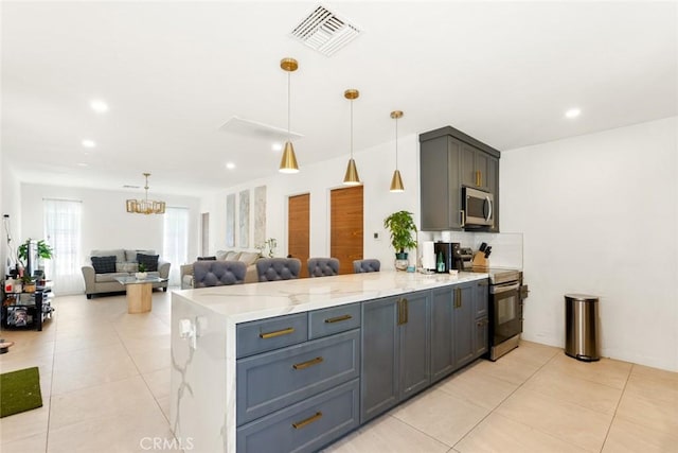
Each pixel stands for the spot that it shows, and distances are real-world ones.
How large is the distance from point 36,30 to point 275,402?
8.77ft

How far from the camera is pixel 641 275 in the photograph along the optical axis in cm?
355

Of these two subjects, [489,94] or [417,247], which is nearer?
[489,94]

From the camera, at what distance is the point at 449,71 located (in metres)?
2.52

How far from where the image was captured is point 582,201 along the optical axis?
3.96 m

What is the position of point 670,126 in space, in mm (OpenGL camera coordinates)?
(3452, 1038, -3383)

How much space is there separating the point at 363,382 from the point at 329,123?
2.70 meters

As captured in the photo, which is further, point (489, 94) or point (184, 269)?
point (184, 269)

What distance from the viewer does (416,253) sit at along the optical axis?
3949 millimetres

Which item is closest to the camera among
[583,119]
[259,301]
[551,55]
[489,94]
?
[259,301]

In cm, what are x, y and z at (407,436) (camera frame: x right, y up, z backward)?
(46, -140, -216)

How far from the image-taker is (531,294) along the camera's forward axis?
14.3ft

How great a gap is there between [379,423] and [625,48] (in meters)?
3.08

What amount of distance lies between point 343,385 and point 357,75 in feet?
7.43

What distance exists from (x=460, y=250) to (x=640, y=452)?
7.33 ft

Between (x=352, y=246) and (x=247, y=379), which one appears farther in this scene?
(x=352, y=246)

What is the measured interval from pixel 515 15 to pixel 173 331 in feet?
9.59

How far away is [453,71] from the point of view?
2521mm

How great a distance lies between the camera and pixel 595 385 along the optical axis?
9.85ft

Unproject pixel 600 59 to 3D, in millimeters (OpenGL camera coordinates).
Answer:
(1883, 1200, -2340)

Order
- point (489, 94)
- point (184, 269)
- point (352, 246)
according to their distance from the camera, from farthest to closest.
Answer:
1. point (184, 269)
2. point (352, 246)
3. point (489, 94)

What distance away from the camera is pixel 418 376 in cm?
261

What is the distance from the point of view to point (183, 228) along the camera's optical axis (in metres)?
9.63
